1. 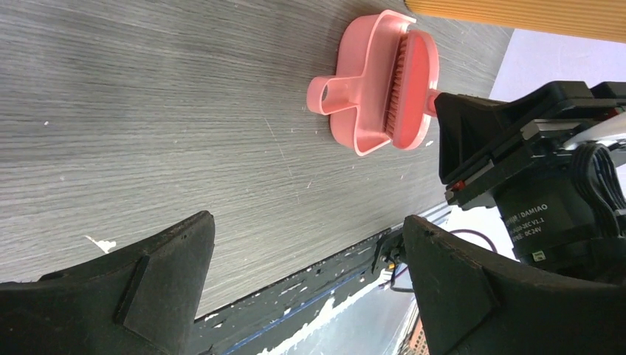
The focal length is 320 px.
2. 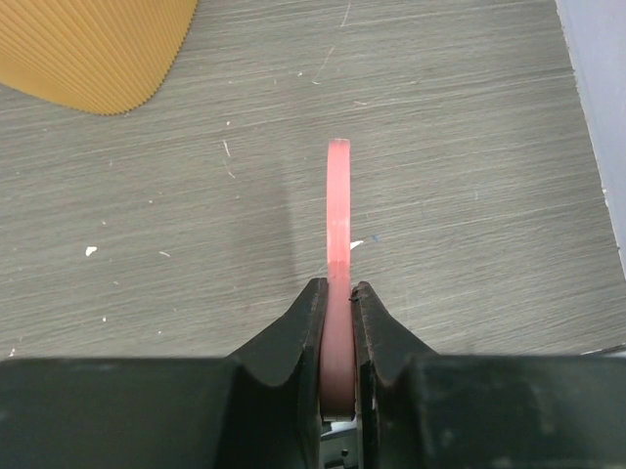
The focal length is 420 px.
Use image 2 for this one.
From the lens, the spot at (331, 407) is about 122 millimetres away.
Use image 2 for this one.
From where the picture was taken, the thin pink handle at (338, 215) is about 165 millimetres away.
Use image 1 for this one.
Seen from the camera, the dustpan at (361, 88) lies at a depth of 303 millimetres.
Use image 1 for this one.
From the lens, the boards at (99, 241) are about 197 millimetres away.
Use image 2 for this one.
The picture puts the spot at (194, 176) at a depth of 407 millimetres.
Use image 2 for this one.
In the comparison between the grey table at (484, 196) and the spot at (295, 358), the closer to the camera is the spot at (295, 358).
